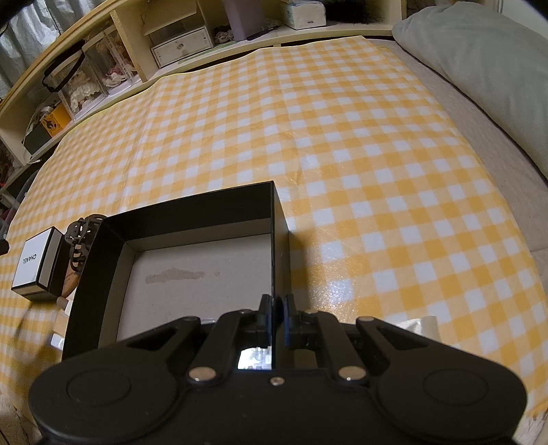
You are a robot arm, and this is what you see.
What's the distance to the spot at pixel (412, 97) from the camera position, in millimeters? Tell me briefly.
Looks like 313 millimetres.
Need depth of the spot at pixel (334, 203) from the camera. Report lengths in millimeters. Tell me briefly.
245 millimetres from the camera.
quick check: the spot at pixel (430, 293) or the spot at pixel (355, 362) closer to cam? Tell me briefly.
The spot at pixel (355, 362), it seems.
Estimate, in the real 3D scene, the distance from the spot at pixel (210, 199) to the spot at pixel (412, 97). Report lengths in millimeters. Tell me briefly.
Around 345 millimetres.
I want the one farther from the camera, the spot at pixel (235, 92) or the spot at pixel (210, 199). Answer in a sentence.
It's the spot at pixel (235, 92).
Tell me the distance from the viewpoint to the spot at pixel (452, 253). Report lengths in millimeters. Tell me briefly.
Roughly 191 millimetres from the viewpoint.
